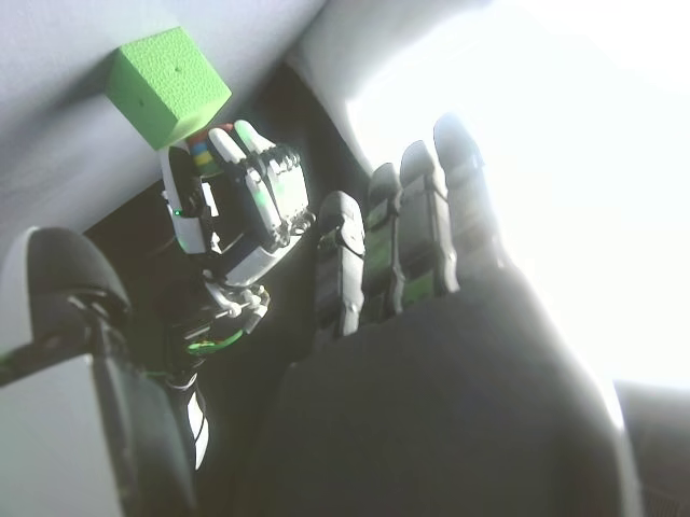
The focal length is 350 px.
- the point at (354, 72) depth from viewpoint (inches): 21
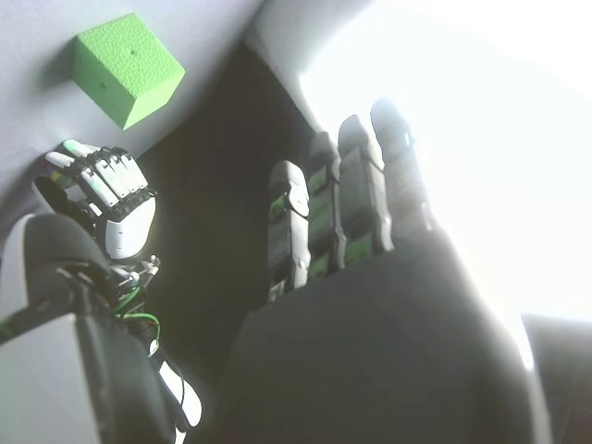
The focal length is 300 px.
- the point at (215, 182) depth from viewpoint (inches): 34
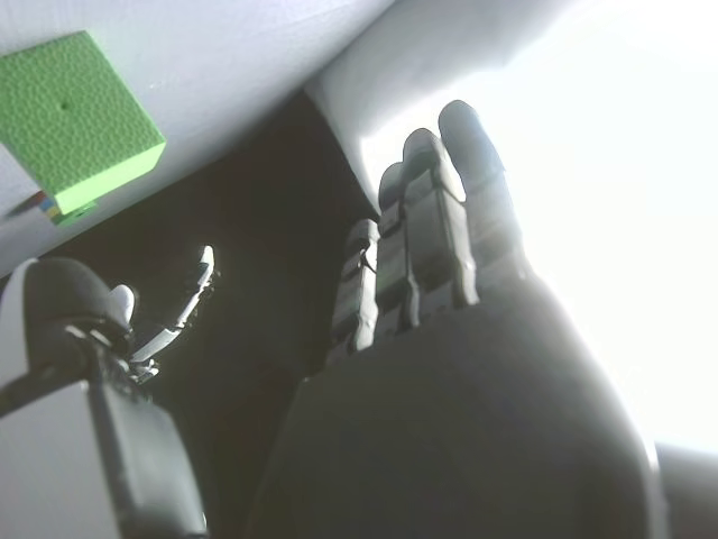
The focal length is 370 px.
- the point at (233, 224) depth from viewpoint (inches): 34
